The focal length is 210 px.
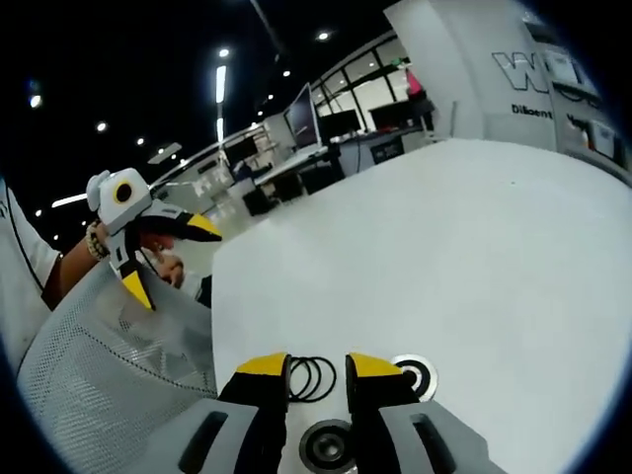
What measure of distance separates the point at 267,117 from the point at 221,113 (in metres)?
1.184

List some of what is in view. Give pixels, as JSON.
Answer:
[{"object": "beaded wristband", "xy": [94, 242]}]

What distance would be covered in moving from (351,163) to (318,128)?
1.492 meters

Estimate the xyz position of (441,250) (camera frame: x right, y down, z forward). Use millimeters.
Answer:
(149, 0, 221)

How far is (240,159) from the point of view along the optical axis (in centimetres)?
312.0

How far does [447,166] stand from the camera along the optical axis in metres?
0.464

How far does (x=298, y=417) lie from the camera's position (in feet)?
0.400

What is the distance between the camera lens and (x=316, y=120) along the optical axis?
1.851 feet

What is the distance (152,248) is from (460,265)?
39.9cm

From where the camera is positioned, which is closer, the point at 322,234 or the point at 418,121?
the point at 322,234

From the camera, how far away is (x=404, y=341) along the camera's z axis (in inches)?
5.92

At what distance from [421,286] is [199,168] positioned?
520.1 centimetres

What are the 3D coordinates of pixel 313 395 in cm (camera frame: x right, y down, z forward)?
(-0.4, 11.5, 13.6)

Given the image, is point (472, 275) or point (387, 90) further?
point (387, 90)

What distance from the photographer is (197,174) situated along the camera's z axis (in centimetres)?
405.3

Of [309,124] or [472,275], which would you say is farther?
[309,124]

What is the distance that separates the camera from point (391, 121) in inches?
98.35

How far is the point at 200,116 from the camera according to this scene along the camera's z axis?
2927mm
